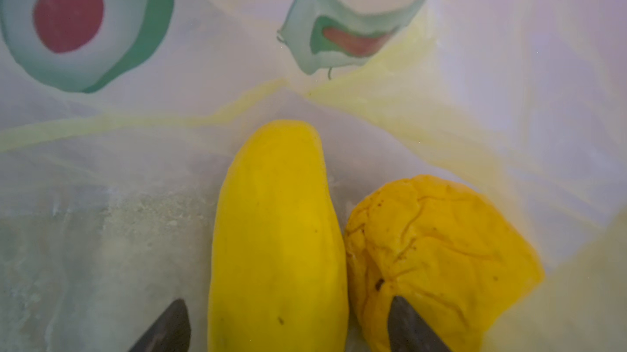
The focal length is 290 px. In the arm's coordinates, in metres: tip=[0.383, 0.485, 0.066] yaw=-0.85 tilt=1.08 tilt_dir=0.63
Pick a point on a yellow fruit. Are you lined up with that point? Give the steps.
Yellow fruit: at (272, 219)
Spot straight below the gripper: (281, 315)
Error right in the picture ≈ -0.003 m
Error up in the picture ≈ 0.030 m
Picture right, in the arm's axes = (cos(yaw), sin(yaw)) = (cos(-0.85), sin(-0.85)) = (0.660, -0.751)
Picture up, in the arm's axes = (-sin(yaw), cos(yaw)) = (0.751, 0.660)
Move = error right × picture right + error up × picture up = -0.003 × (0.660, -0.751) + 0.030 × (0.751, 0.660) = (0.021, 0.022) m
New position = tip + move = (0.383, 0.485) + (0.021, 0.022) = (0.404, 0.507) m
Distance to move = √(0.021² + 0.022²) = 0.030 m
Lined up (within 0.02 m)? 0.030 ≥ 0.02, so no
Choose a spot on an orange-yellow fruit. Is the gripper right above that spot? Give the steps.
Orange-yellow fruit: at (435, 246)
Spot straight below the gripper: (281, 315)
Error right in the picture ≈ 0.057 m
Error up in the picture ≈ 0.021 m
Picture right, in the arm's axes = (cos(yaw), sin(yaw)) = (cos(-0.85), sin(-0.85)) = (0.660, -0.751)
Picture up, in the arm's axes = (-sin(yaw), cos(yaw)) = (0.751, 0.660)
Move = error right × picture right + error up × picture up = 0.057 × (0.660, -0.751) + 0.021 × (0.751, 0.660) = (0.053, -0.029) m
New position = tip + move = (0.383, 0.485) + (0.053, -0.029) = (0.436, 0.456) m
Distance to move = √(0.053² + (-0.029)²) = 0.060 m
Lined up (within 0.02 m)? 0.060 ≥ 0.02, so no
